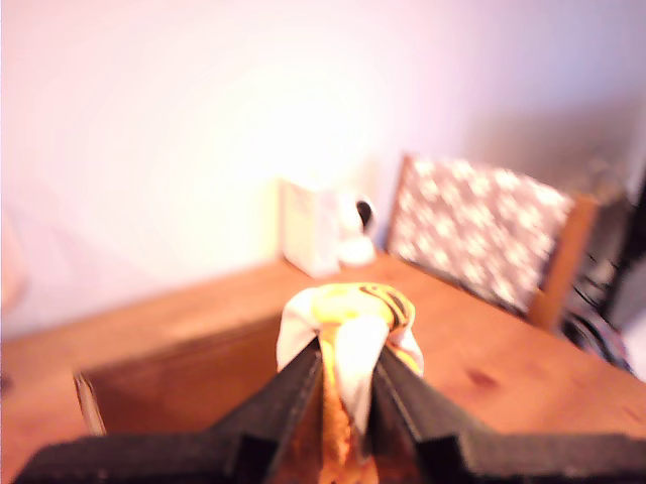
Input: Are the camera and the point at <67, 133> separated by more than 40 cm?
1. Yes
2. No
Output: 1
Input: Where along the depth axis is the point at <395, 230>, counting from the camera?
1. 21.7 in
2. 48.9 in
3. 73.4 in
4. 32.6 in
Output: 4
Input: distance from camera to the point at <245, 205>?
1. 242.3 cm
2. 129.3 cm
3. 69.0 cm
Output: 3
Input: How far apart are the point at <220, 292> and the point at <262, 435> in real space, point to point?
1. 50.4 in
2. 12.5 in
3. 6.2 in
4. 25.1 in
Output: 4
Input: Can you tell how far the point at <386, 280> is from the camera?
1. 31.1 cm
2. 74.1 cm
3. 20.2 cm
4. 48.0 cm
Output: 2
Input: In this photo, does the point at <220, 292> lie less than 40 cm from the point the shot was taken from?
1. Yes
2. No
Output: 2
